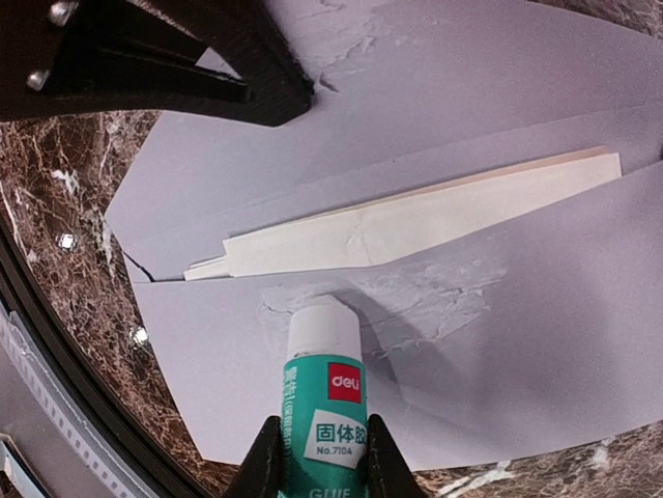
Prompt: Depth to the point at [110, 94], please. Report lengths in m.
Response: The point at [110, 94] appears at a camera distance of 0.064 m.

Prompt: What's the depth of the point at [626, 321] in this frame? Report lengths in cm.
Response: Measured from the camera, the point at [626, 321] is 8.2 cm away.

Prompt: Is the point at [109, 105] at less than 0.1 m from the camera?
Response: yes

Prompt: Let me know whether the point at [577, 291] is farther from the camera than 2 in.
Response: yes

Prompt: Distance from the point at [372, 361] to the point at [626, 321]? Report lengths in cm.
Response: The point at [626, 321] and the point at [372, 361] sit about 8.6 cm from each other.

